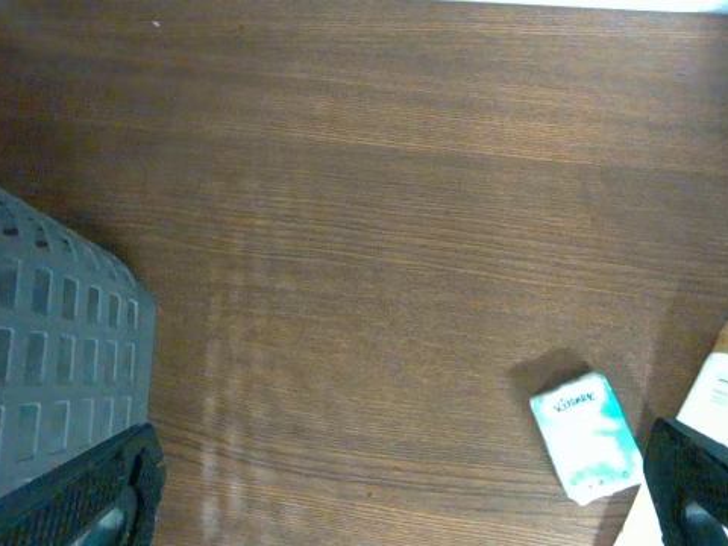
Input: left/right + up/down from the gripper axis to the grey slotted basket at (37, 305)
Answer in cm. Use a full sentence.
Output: To center the grey slotted basket at (37, 305) on the tool axis, the gripper moves 19.7 cm left and 5.7 cm down.
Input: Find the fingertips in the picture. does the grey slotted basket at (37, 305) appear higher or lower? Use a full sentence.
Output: The grey slotted basket at (37, 305) is higher in the picture.
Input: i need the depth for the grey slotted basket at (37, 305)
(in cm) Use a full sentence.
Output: The distance between the camera and the grey slotted basket at (37, 305) comes out to 25.9 cm.
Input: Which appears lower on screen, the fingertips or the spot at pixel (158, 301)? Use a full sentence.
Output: In the image, the fingertips appear lower than the spot at pixel (158, 301).
